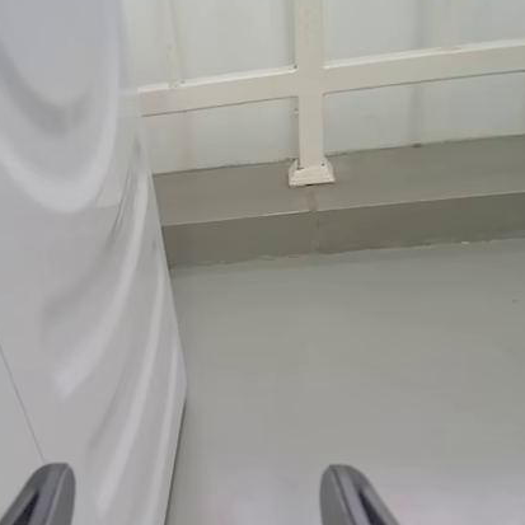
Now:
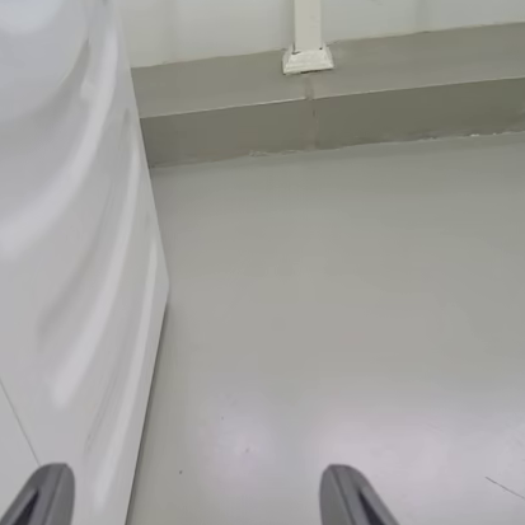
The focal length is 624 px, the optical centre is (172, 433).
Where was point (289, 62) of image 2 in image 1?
[294, 176]
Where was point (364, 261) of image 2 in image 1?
[366, 361]
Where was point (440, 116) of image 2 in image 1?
[434, 225]
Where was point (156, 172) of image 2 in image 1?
[175, 276]
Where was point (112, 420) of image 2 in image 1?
[140, 517]
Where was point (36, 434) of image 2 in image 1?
out of view
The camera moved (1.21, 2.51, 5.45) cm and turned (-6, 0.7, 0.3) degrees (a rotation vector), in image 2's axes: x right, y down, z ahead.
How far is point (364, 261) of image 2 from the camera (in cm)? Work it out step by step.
Same point in image 1: (366, 361)
Lens distortion: small
Without the rotation = (366, 361) rotated by (6, -0.7, -0.3) degrees = (360, 293)
Disparity in y = 293 - 261 = 32 px
Pixels from centre = 293 - 433 = -140 px
Depth = (focal length * move down - pixels from centre * move ahead) / disparity = (624 * 2.51 - (-140) * 5.45) / 32 = (1566.24 - (-763)) / 32 = 2329.24 / 32 = 72.8 cm
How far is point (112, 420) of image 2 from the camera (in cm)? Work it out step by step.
Same point in image 1: (140, 517)
Lens distortion: small
Without the rotation = (140, 517) rotated by (6, -0.7, -0.3) degrees = (133, 451)
Disparity in y = 451 - 420 = 31 px
Pixels from centre = 451 - 433 = 18 px
Depth = (focal length * move down - pixels from centre * move ahead) / disparity = (624 * 2.51 - 18 * 5.45) / 31 = (1566.24 - 98.1) / 31 = 1468.14 / 31 = 47.4 cm
